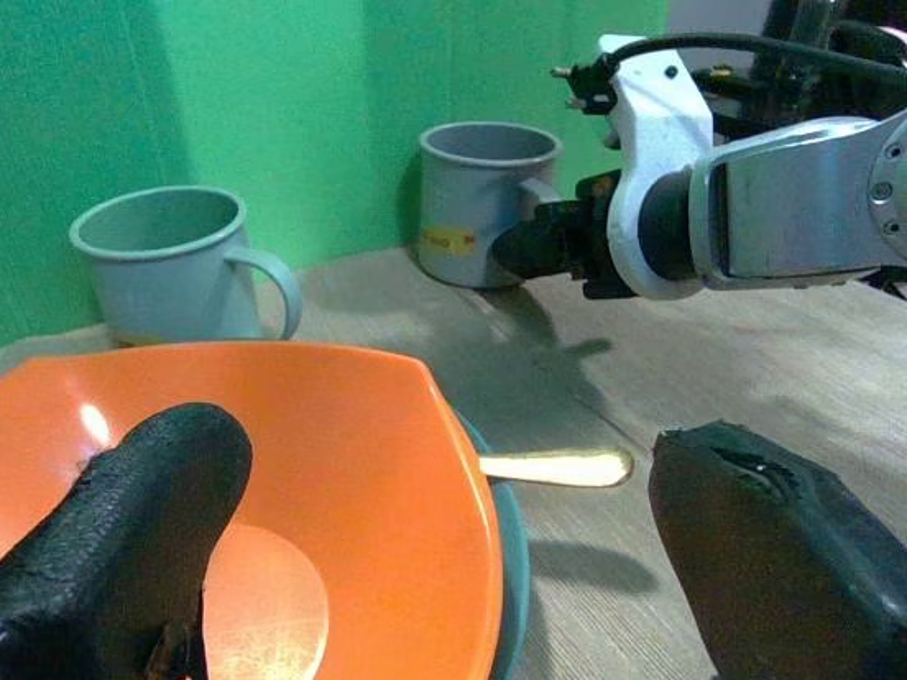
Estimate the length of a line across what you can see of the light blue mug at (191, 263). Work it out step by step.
True size: about 8.5 cm
Opposite edges: (90, 267), (279, 260)
Size in the image = sqrt((279 - 90)^2 + (267 - 260)^2) = 189 px
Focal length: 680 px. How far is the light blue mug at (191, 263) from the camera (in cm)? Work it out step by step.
Depth = focal length * true size / size in the image = 680 * 8.5 / 189 = 30.6 cm
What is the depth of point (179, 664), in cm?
8.0
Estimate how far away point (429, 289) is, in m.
0.424
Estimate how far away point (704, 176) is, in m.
0.249
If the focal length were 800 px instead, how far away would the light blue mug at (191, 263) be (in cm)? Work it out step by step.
Depth = focal length * true size / size in the image = 800 * 8.5 / 189 = 36.0 cm
